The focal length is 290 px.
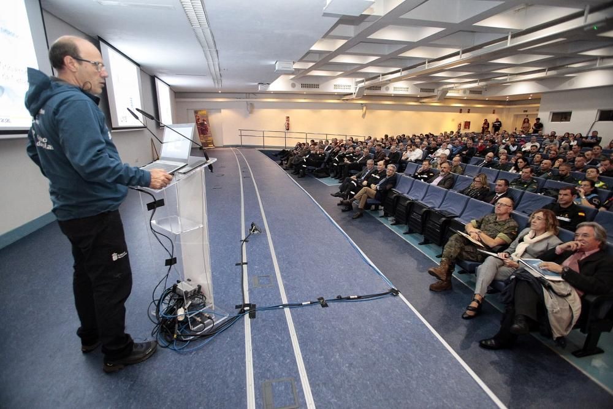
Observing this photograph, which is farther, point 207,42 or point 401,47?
point 401,47

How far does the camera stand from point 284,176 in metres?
8.63

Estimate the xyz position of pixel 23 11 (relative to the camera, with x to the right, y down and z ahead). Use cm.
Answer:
(-335, -229, 341)

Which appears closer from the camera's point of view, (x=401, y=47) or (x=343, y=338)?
(x=343, y=338)

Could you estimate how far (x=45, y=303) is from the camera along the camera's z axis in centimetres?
239

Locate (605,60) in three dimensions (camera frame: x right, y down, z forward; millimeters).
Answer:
(10068, -4853, 9703)

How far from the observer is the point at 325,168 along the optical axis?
29.9ft

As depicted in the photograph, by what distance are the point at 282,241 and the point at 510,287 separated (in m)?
2.53

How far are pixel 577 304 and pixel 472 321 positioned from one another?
2.35 feet

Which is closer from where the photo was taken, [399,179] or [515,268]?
[515,268]

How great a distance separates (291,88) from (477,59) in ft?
31.4

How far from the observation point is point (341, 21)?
5.92 m

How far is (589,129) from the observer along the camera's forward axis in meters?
13.1

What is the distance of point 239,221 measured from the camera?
4641 mm

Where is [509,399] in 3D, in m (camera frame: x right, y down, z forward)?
(1.21, 1.17, 1.73)

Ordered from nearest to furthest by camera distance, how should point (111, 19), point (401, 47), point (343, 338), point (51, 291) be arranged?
point (343, 338) → point (51, 291) → point (111, 19) → point (401, 47)

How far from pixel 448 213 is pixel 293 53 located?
5.58 metres

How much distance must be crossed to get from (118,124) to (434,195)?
6457 mm

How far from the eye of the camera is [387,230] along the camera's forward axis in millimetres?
4508

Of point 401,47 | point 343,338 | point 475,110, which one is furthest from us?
point 475,110

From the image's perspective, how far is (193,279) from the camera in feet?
7.31

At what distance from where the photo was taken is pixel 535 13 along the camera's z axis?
589 centimetres

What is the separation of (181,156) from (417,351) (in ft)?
6.99
